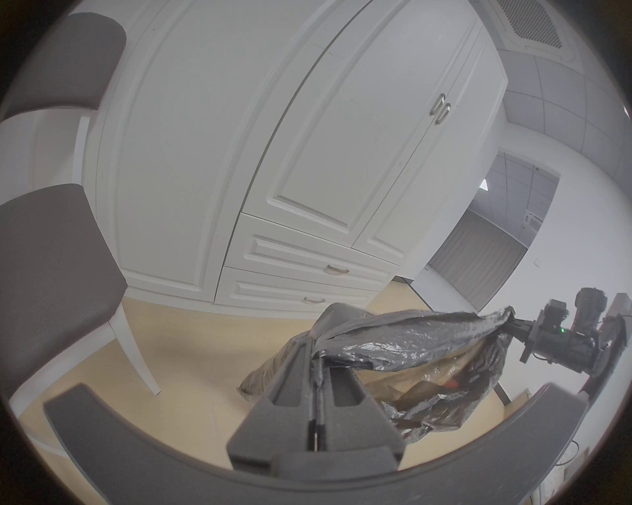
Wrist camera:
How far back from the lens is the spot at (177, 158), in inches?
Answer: Approx. 10.9 in
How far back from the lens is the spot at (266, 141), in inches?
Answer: Approx. 13.0 in
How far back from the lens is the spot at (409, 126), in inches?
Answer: Approx. 16.0 in
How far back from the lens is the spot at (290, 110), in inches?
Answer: Approx. 12.0 in
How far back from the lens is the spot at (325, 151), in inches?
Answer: Approx. 15.3 in
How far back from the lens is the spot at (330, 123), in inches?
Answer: Approx. 13.8 in
